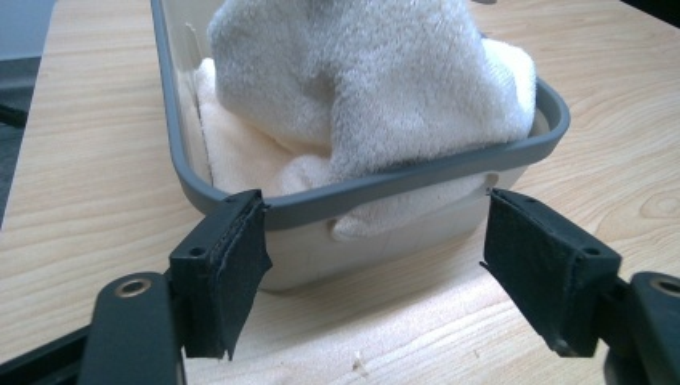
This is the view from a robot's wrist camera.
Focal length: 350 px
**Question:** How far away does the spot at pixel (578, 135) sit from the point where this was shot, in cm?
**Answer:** Looks like 31.7 centimetres.

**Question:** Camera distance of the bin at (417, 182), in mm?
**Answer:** I'd say 141 millimetres.

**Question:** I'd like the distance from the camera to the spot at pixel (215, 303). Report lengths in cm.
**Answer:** Roughly 6.8 centimetres from the viewpoint.

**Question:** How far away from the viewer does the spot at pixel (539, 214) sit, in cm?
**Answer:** It's about 8.4 centimetres away.

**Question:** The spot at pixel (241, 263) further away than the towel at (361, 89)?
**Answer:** No

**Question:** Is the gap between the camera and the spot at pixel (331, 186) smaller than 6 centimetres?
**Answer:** No

